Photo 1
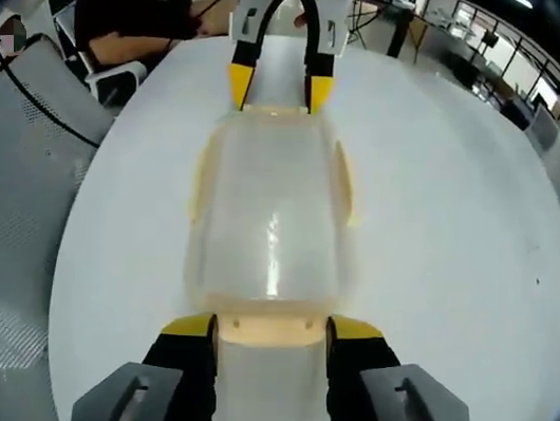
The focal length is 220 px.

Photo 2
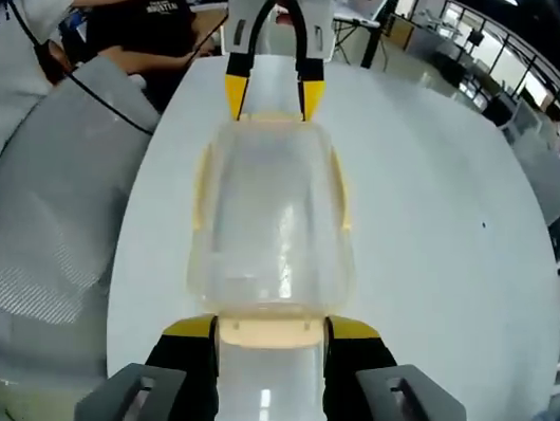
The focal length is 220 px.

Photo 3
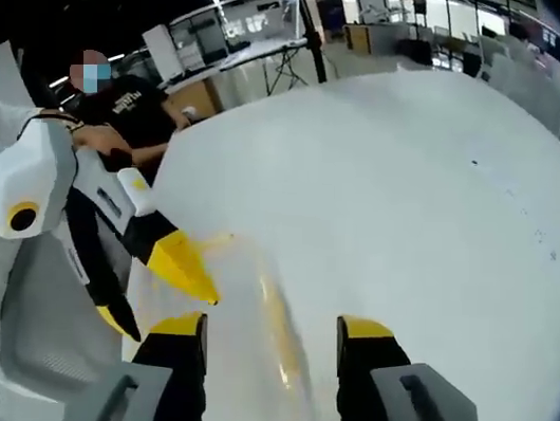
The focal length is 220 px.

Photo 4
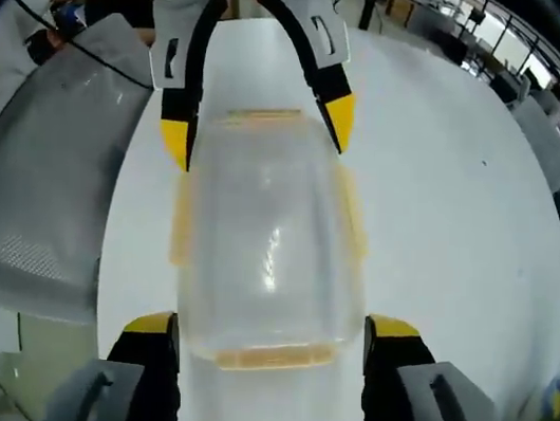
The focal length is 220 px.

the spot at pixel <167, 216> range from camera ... 203 mm
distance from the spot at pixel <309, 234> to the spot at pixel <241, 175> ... 72 mm
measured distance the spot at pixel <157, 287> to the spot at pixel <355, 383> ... 203 mm
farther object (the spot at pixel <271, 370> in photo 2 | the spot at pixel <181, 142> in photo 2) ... The spot at pixel <181, 142> in photo 2
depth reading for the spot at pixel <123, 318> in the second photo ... 179 mm
